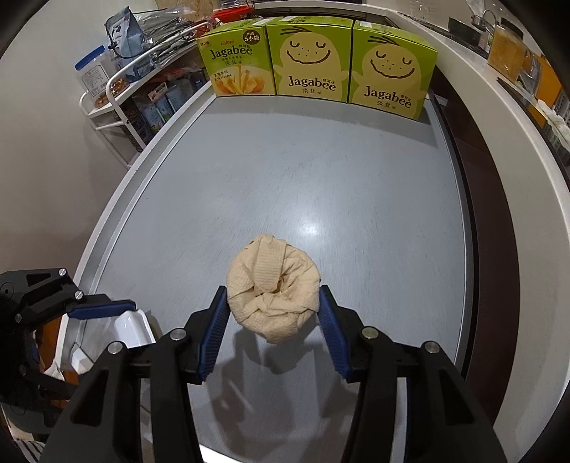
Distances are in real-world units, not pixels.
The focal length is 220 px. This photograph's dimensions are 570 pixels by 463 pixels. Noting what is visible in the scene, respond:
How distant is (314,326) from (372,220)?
0.317ft

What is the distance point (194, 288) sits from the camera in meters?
0.17

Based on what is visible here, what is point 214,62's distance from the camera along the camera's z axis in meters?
0.23

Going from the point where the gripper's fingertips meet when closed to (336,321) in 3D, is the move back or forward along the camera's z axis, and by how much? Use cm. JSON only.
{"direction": "back", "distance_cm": 4.4}

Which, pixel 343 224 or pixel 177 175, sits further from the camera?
pixel 177 175

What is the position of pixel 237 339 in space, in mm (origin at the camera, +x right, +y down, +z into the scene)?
(-27, 71, 144)

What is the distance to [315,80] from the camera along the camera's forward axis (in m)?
0.22

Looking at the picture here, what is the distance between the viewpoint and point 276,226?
0.584ft

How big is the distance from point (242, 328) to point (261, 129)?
0.21m

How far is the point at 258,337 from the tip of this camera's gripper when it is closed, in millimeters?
37

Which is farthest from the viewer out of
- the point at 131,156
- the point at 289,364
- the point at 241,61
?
the point at 131,156

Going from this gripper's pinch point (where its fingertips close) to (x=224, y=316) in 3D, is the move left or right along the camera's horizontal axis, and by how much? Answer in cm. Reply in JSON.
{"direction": "left", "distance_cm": 2.6}

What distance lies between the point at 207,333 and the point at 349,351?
0.05 meters

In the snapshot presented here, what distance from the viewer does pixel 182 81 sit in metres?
0.57

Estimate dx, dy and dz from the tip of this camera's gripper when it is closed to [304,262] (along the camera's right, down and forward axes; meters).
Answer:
(0.015, -0.024, -0.013)

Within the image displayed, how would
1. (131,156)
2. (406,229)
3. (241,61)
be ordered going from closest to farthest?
1. (406,229)
2. (241,61)
3. (131,156)

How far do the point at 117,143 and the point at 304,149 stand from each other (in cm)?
67.6

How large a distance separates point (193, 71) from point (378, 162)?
741mm

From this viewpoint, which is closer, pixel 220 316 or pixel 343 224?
pixel 220 316

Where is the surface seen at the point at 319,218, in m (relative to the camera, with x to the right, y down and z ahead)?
(0.037, -0.017, 0.176)

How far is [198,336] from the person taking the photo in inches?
3.01

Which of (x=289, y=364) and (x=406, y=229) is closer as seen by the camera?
(x=289, y=364)

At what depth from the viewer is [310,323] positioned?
14.3cm

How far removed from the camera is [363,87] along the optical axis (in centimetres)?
20.9

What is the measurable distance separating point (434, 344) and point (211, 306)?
3.87 inches

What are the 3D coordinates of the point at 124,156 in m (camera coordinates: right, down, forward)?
(-0.513, -0.285, 0.581)

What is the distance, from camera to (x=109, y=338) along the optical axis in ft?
0.50
